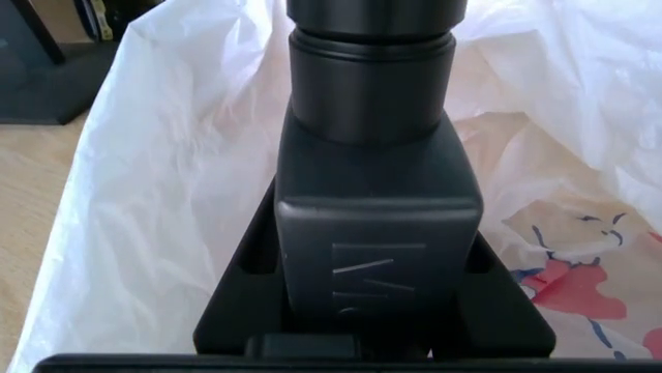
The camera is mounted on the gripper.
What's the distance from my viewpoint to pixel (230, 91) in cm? 14.1
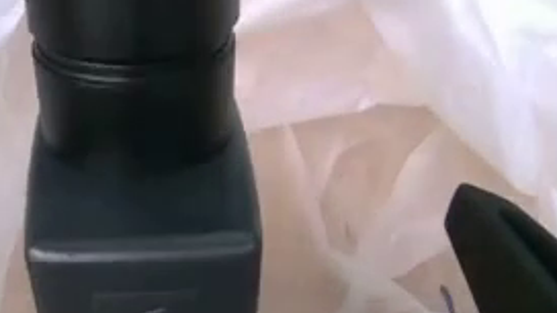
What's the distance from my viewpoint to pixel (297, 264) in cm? 22.8
